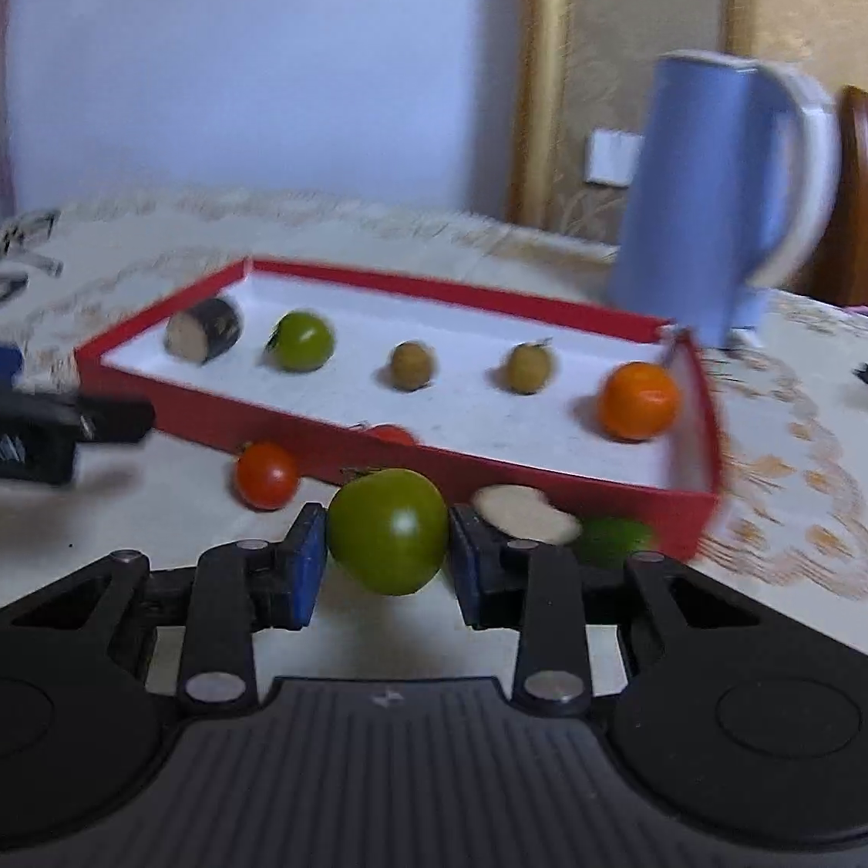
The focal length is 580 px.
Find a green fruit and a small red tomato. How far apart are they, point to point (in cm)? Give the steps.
Green fruit: at (385, 518), depth ≈ 12.5 cm
Small red tomato: at (266, 469), depth ≈ 22.3 cm
Difference across the image ≈ 4.7 cm
Depth difference = 22.3 - 12.5 = 9.8 cm
Distance = sqrt(difference across the image^2 + depth difference^2) = sqrt(4.7^2 + 9.8^2) = 10.9 cm
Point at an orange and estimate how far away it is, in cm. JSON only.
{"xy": [638, 399], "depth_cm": 27.0}
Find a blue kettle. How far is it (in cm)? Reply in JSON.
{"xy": [732, 187], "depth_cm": 36.1}
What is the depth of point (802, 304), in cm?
54.7
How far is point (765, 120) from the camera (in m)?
0.331
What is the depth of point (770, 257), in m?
0.348
